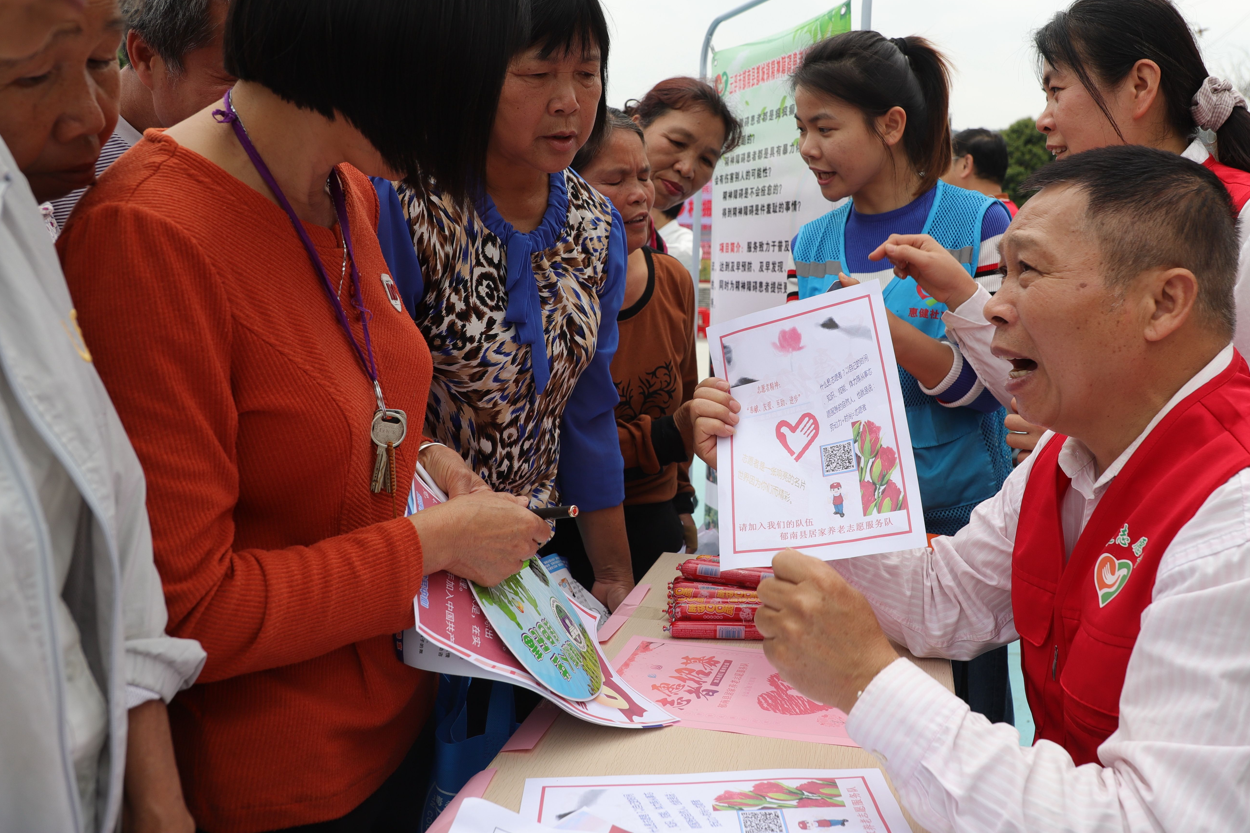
[request] Which is the far one, the purple lanyard or the pink paper on table at pixel (728, 691)?
[A] the pink paper on table
[B] the purple lanyard
[reply] A
[request] Please estimate how far the purple lanyard at pixel (311, 250) lies from the pink paper on table at pixel (728, 691).
[A] 0.687 m
[B] 0.391 m
[reply] A
[request] Find the depth of the spot at (903, 519).
[A] 0.598 m
[B] 0.419 m
[C] 1.216 m
[D] 0.853 m
[reply] C
[request] Depth of the brochure in woman's hand at pixel (542, 631) from the viewer?
[A] 3.673 m
[B] 2.486 m
[C] 1.139 m
[D] 1.683 m
[reply] C
[request] Report the depth value at the spot at (543, 57).
[A] 5.037 m
[B] 1.371 m
[C] 2.628 m
[D] 0.716 m
[reply] B
